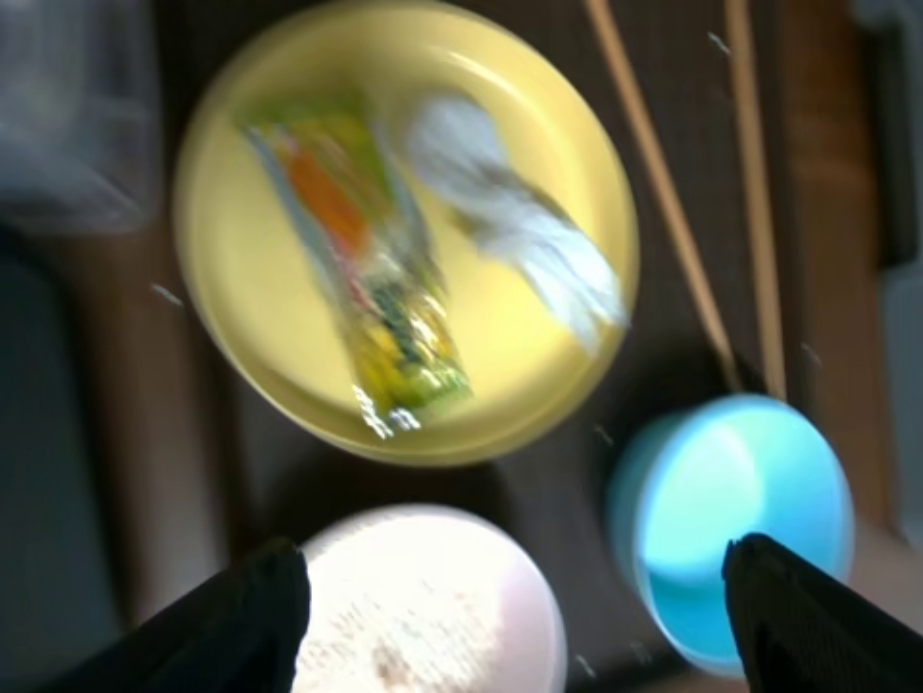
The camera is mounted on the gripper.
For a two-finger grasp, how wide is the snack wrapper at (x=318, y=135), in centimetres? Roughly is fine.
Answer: roughly 5 centimetres
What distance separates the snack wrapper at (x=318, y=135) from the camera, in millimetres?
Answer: roughly 242 millimetres
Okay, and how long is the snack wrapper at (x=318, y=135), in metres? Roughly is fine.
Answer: roughly 0.13 metres
